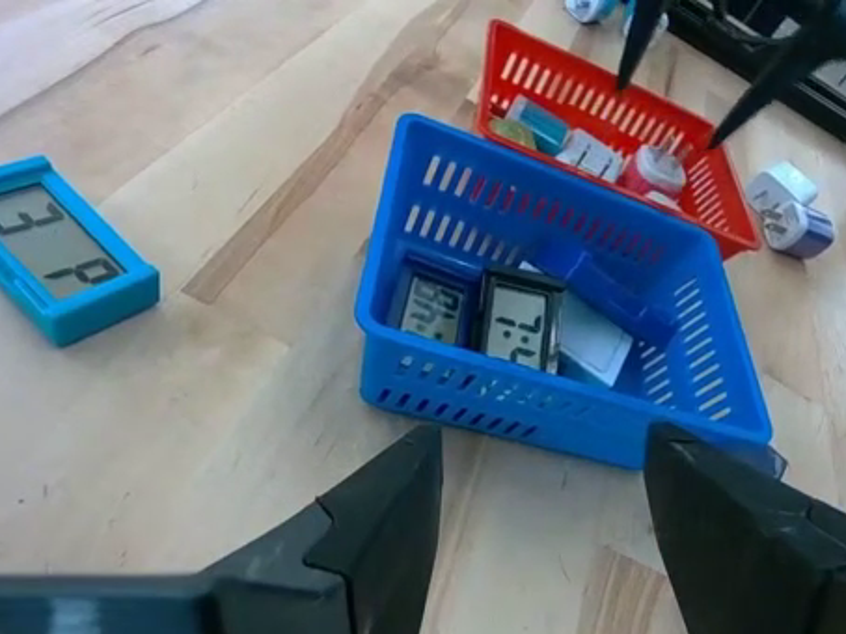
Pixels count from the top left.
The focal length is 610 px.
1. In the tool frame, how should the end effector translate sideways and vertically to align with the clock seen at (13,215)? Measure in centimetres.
To center the clock seen at (13,215) on the tool axis, the gripper moves 16.6 centimetres to the left and 2.8 centimetres up.
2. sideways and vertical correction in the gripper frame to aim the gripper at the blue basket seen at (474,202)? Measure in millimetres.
Go 19 millimetres to the left and 22 millimetres up.
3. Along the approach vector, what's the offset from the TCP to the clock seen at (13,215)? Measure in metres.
Close to 0.098 metres.
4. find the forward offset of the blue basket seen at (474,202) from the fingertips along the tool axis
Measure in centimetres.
It's 17.3 centimetres.
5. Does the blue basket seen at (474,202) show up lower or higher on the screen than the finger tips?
The blue basket seen at (474,202) is higher in the picture.
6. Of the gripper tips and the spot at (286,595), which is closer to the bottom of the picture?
The spot at (286,595) is closer to the bottom edge than the gripper tips.
